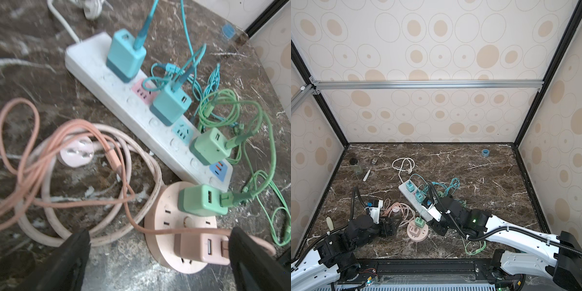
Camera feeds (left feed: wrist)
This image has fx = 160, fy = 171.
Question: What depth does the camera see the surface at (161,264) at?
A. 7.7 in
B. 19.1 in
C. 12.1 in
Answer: A. 7.7 in

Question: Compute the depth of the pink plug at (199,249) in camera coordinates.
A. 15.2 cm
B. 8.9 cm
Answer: A. 15.2 cm

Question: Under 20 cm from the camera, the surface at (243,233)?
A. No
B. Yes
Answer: B. Yes

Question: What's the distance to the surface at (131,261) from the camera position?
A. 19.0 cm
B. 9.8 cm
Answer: A. 19.0 cm

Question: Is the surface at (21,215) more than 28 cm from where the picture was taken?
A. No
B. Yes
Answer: A. No

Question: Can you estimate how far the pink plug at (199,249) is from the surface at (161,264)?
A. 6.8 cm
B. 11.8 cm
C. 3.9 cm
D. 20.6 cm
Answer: A. 6.8 cm

